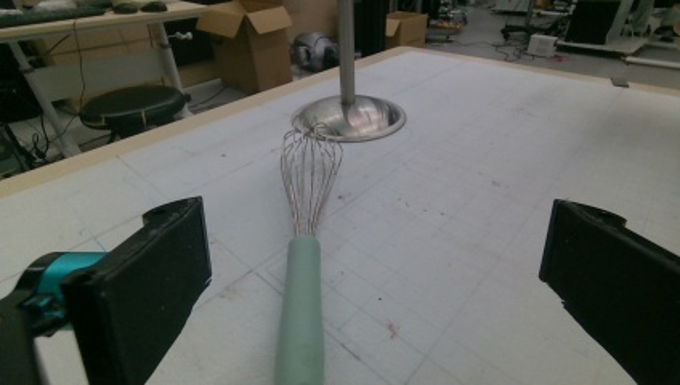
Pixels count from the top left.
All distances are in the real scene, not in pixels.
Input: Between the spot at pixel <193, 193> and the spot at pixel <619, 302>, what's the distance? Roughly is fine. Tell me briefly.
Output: About 0.33 m, straight-line.
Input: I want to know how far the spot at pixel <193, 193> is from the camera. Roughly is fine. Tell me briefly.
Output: About 0.33 m from the camera.
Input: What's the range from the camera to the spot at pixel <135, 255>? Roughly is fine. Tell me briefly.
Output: Close to 0.06 m.
